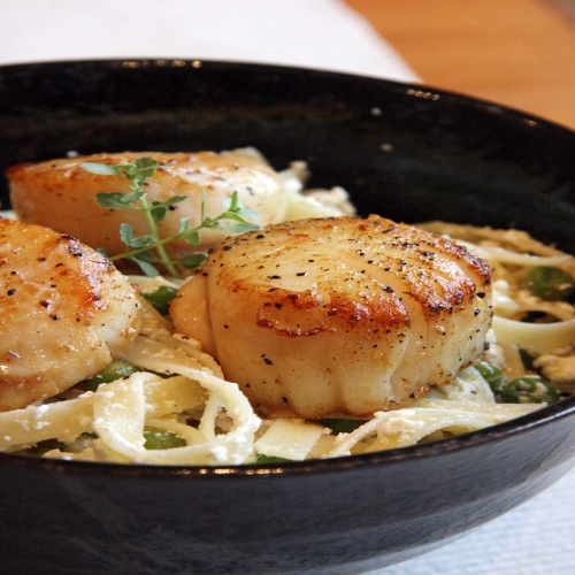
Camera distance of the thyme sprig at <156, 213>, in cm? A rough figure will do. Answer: 20 cm
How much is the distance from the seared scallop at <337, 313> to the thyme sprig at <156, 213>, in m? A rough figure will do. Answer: 0.04 m
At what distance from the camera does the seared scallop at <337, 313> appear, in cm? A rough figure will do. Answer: 17 cm
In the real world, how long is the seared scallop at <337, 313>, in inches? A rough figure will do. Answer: 2 in
